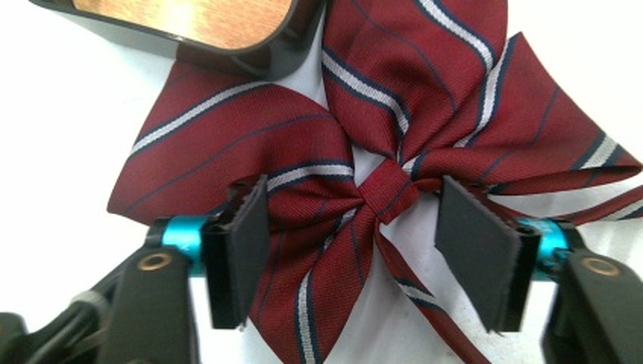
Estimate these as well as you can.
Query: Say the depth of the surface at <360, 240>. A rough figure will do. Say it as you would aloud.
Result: Four inches
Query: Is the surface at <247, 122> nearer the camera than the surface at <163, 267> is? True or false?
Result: False
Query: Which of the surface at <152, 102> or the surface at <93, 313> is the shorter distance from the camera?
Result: The surface at <93, 313>
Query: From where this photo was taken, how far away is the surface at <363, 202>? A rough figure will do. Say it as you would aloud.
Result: Four inches
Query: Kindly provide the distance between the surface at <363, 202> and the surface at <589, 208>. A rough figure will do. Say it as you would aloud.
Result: Three inches
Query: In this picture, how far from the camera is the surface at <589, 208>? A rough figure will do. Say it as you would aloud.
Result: Four inches
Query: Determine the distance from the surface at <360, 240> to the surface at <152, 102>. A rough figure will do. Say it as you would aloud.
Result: Four inches
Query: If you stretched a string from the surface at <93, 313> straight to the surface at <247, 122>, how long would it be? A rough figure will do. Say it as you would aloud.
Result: Three inches
